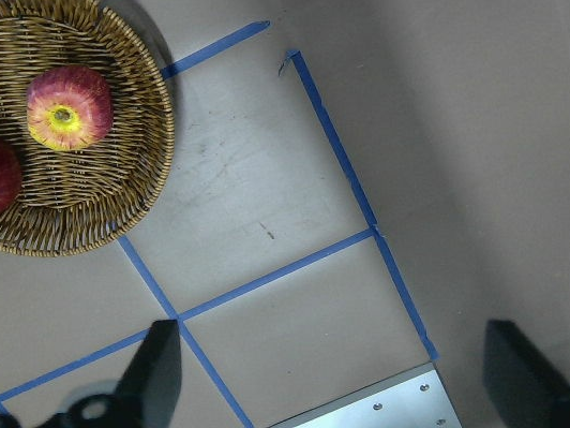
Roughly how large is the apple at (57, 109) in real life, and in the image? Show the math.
Physical size ≈ 6.3 cm
Edge pixels: (27, 114), (110, 102)
Size in pixels = √((110 − 27)² + (114 − 102)²) = 84 px
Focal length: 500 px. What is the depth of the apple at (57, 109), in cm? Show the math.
Distance = focal length × physical size / size in pixels = 500 × 6.3 / 84 = 37.5 cm
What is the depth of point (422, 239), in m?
0.535
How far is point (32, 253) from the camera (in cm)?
46.7
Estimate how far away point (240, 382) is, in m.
0.588
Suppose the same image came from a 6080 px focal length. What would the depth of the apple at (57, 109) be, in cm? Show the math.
Distance = focal length × physical size / size in pixels = 6080 × 6.3 / 84 = 456.0 cm
